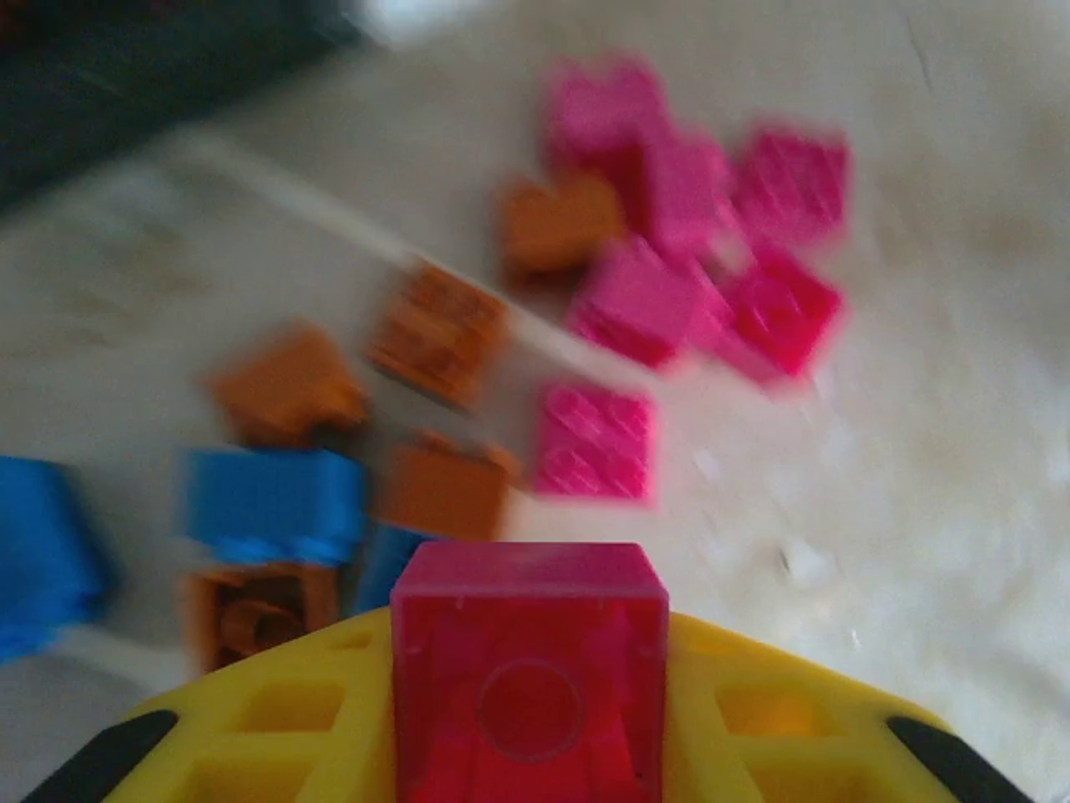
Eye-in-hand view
> Sweeping a vertical line from the image's left edge toward its right, would it reach the orange-brown brick near (440,338) before the blue lego near (261,506)?
A) no
B) yes
A
> If the blue lego near (261,506) is tapped gently on its left side as the camera sees it, so it shifts a bit, are the orange-brown brick near (440,338) and the blue lego near (261,506) further apart or closer together afterwards?
A) closer together
B) further apart
A
> Measuring in pixels up from the bottom edge of the photo, is the orange-brown brick near (440,338) at a lesser height than the blue brick near (395,544)?
A) no
B) yes
A
> With pixel rows counted downward from the top edge, which has the larger row number, the orange-brown brick near (440,338) or the blue brick near (395,544)?
A) the blue brick
B) the orange-brown brick
A
